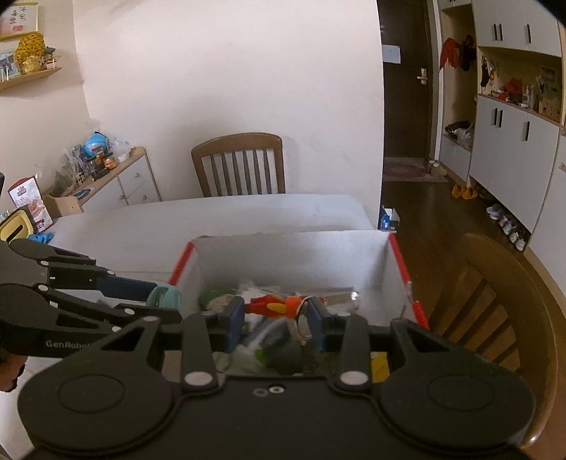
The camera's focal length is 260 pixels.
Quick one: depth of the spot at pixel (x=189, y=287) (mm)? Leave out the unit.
339

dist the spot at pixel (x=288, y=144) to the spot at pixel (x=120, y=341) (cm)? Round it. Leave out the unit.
131

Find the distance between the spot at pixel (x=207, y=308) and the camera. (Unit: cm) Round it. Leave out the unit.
35

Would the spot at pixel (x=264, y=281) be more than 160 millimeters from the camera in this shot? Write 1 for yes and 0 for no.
1

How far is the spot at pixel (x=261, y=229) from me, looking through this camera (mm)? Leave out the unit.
560

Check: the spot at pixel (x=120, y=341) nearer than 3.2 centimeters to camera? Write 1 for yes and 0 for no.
0

